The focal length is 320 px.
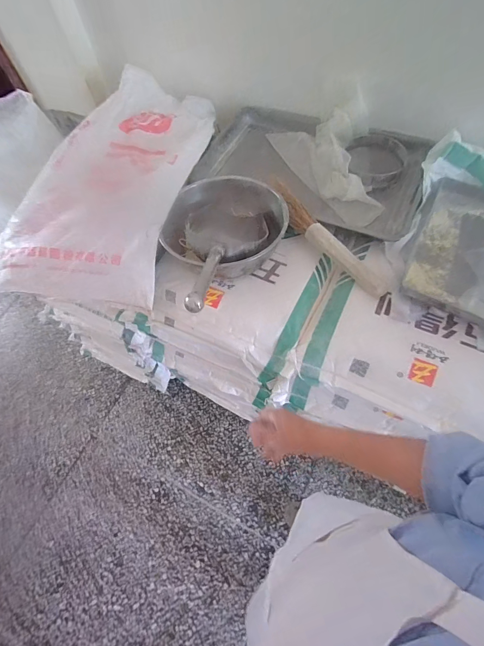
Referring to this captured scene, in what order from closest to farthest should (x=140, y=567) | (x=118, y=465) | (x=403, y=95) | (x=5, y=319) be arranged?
(x=403, y=95) → (x=140, y=567) → (x=118, y=465) → (x=5, y=319)

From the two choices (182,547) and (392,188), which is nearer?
(392,188)

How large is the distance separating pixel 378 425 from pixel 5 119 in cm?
166.5

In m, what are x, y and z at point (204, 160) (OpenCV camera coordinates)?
(-0.111, -0.473, 0.945)

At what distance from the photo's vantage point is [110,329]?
1.07 m

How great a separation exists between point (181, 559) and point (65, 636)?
0.46 meters

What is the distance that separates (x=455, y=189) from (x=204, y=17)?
3.164 feet

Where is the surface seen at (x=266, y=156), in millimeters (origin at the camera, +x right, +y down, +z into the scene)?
(74, -511, 999)

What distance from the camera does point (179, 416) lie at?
58.12 inches

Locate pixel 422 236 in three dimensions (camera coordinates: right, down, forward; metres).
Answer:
(0.420, -0.202, 0.767)

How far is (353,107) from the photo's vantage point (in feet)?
2.97

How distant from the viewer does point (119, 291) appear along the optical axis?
74.6 cm

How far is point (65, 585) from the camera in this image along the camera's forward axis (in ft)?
3.92

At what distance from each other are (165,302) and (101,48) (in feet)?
3.55

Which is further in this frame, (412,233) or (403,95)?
(403,95)

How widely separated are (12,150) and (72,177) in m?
0.57

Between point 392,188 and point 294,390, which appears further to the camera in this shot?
point 392,188

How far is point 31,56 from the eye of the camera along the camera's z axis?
4.159 feet

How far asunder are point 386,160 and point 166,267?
0.69 meters

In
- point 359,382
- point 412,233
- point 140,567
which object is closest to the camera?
point 359,382

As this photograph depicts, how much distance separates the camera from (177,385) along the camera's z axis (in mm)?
1544

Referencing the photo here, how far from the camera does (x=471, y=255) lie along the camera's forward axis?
0.74 meters

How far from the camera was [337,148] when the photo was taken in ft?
2.91
